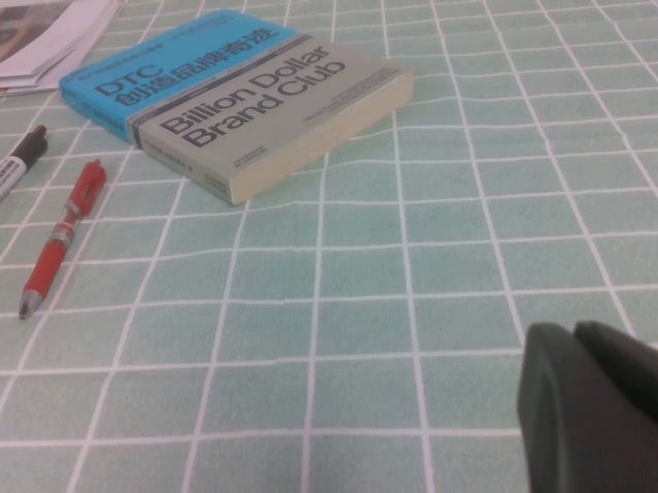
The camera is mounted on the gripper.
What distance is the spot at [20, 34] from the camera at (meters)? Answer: about 0.620 m
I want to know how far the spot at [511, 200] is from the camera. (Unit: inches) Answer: about 14.3 in
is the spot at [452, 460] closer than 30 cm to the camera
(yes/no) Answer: yes
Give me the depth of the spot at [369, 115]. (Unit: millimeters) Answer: about 431 mm
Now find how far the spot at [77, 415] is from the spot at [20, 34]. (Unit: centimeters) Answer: about 49.0 cm
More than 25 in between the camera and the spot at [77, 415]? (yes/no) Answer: no
